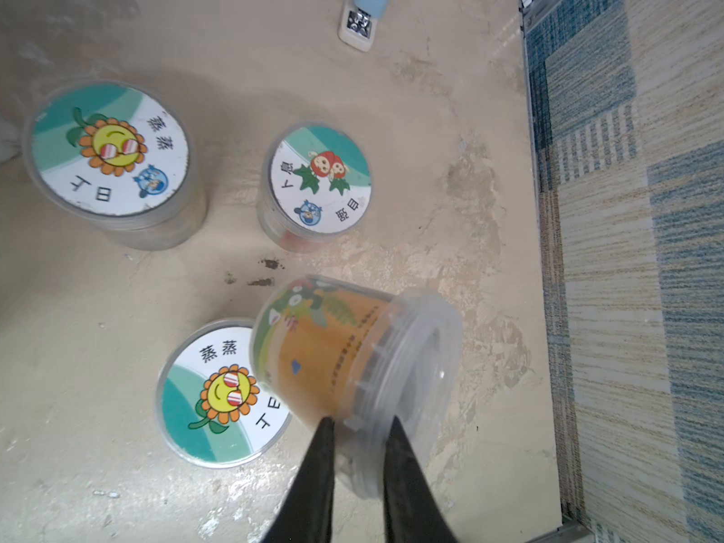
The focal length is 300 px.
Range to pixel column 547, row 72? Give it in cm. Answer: 48.3
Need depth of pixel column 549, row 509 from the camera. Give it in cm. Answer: 39.3
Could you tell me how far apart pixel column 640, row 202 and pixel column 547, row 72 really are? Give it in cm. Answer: 25.7
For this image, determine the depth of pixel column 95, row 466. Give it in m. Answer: 0.227
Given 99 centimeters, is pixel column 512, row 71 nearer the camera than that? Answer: yes
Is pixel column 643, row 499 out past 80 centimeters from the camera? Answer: no
